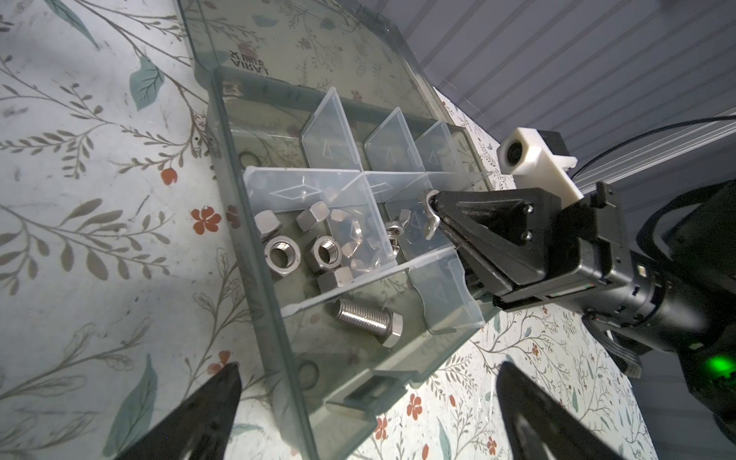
(1) what correction lines the end effector up with the silver wing nut at 432,228? horizontal and vertical
Roughly is fine. Answer in a sentence.
Solution: For the TCP to aim directly at the silver wing nut at 432,228, the required in-plane correction is 5 cm right and 1 cm up.
